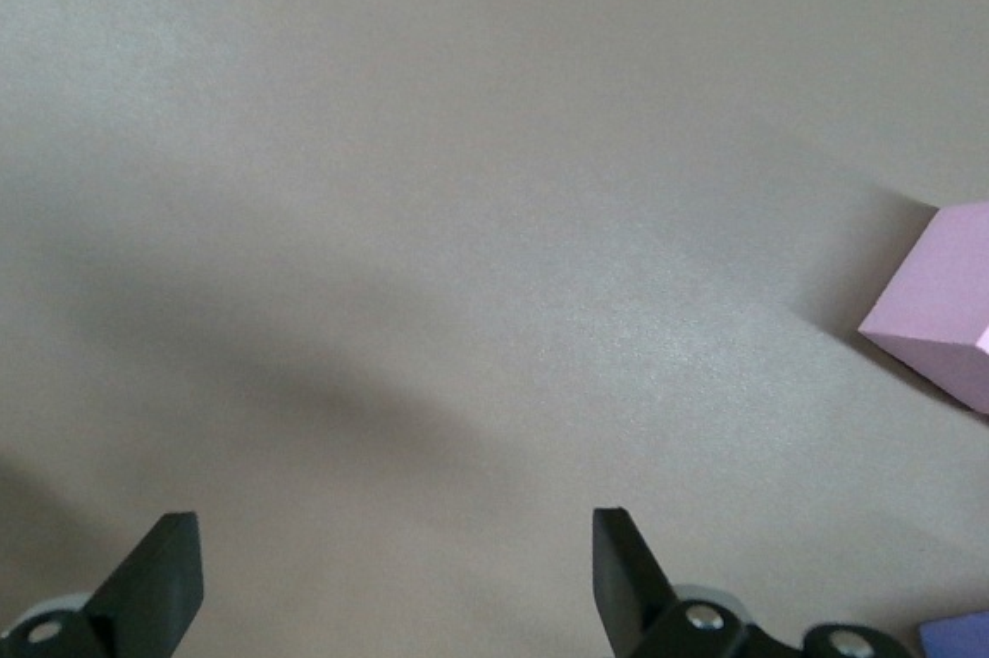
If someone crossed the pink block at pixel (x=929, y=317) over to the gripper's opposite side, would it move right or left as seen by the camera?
left
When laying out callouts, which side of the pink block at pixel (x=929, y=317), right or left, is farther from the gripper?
right
